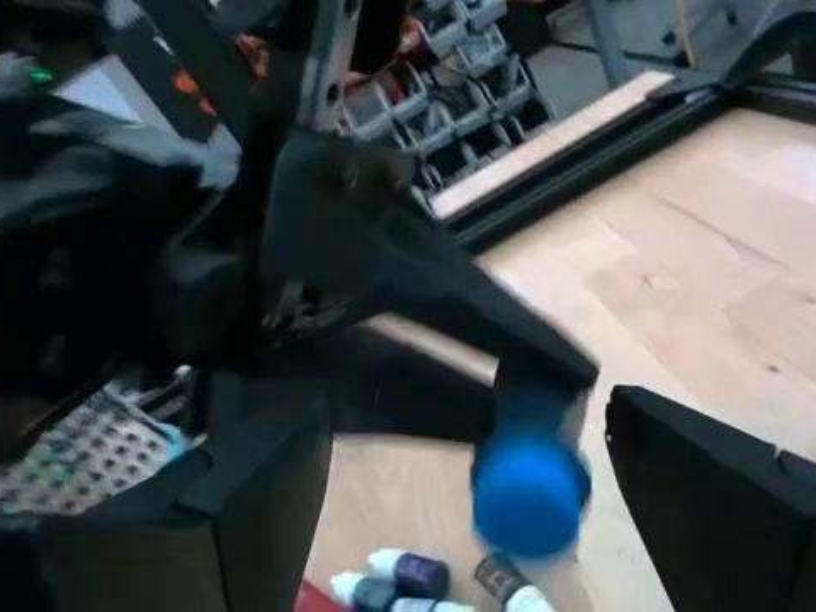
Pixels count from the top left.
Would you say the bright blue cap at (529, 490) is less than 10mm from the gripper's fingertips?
no
